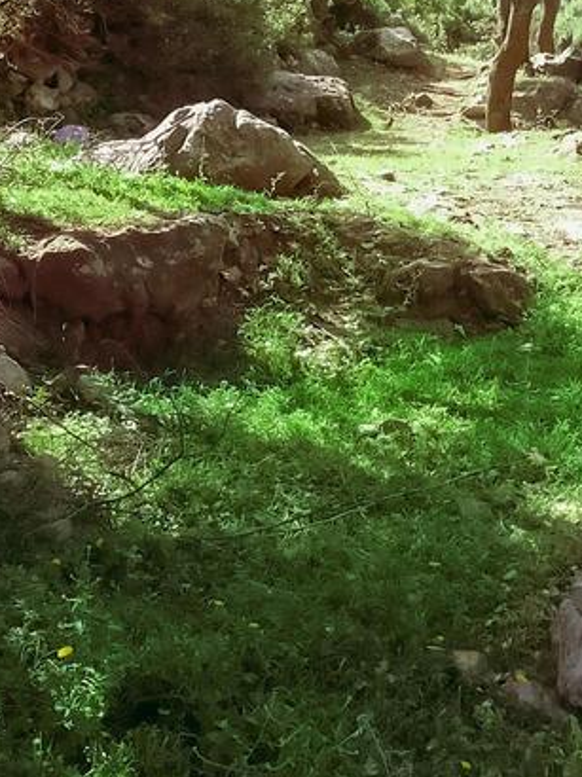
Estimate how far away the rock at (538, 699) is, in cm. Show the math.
Opposite edges: (502, 680), (567, 720)
Real size ≈ 29.2 cm
Apparent size = √((567 − 502)² + (720 − 680)²) = 76 px
Focal length ≈ 1140 px
Depth = focal length × real size / apparent size = 1140 × 29.2 / 76 = 438.0 cm
